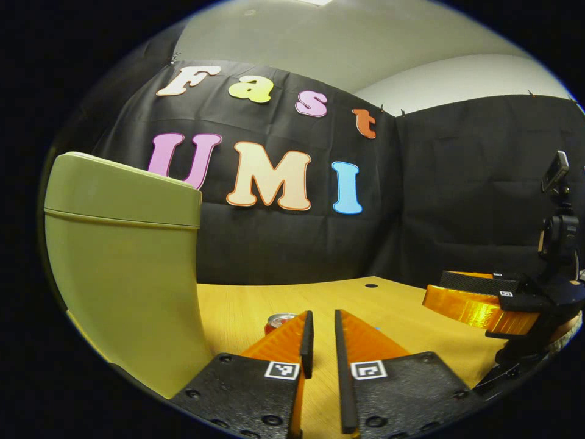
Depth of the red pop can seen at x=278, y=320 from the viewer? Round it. It's about 23 cm away.
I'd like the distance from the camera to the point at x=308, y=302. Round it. I'd estimate 57 cm.
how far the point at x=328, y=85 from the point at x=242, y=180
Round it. It's about 91 cm.
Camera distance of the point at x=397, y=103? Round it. Its depth is about 117 cm.
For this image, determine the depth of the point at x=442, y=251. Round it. Depth: 73 cm.
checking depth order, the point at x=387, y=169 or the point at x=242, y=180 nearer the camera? Going with the point at x=242, y=180.
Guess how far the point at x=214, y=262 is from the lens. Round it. Roughly 67 cm from the viewpoint.
